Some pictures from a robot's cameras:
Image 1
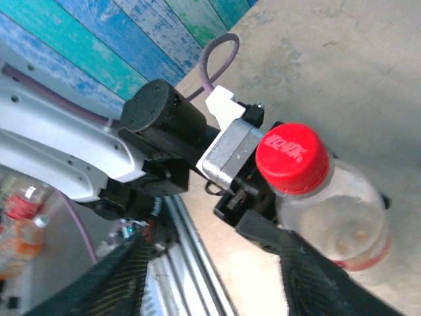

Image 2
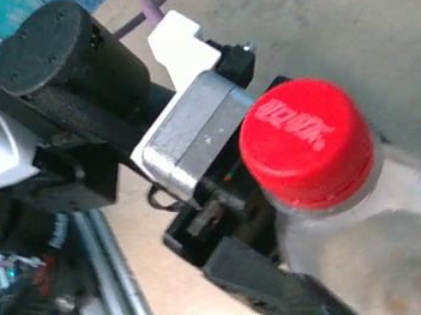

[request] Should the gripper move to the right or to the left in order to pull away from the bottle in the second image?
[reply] left
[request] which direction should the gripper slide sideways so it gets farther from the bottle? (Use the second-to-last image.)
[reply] left
